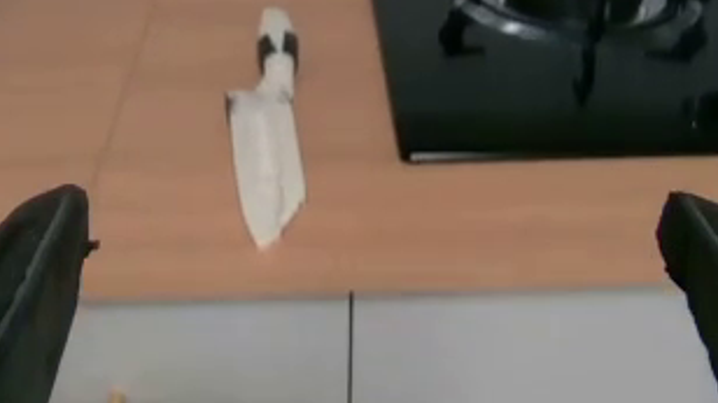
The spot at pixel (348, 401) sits 53 cm from the camera.
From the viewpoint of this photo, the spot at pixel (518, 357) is 50 cm away.
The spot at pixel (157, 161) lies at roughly 46 cm from the camera.
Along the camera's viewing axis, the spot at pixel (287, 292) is 41 cm out.
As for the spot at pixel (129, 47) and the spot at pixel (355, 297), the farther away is the spot at pixel (129, 47).
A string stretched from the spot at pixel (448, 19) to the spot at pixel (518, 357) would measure 26 cm.
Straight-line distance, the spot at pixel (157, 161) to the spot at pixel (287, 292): 12 cm.
